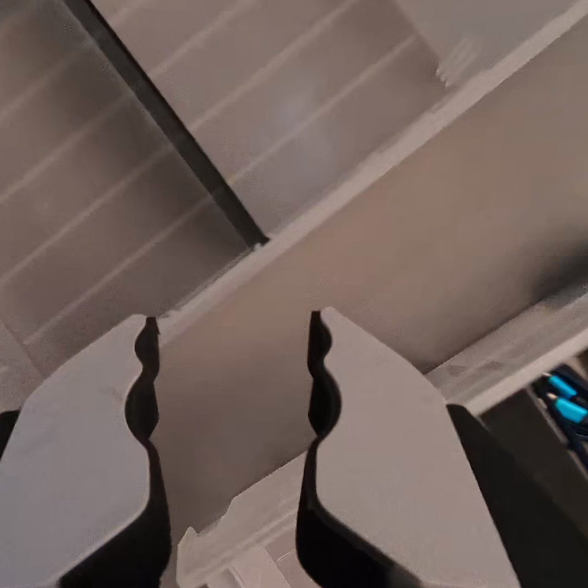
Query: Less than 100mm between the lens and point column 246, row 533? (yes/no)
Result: no
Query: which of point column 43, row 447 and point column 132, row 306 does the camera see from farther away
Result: point column 132, row 306
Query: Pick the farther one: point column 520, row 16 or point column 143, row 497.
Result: point column 520, row 16
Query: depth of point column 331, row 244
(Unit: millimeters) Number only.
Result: 258
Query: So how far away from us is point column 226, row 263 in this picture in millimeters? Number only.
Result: 253
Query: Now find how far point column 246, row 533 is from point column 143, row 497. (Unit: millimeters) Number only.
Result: 119
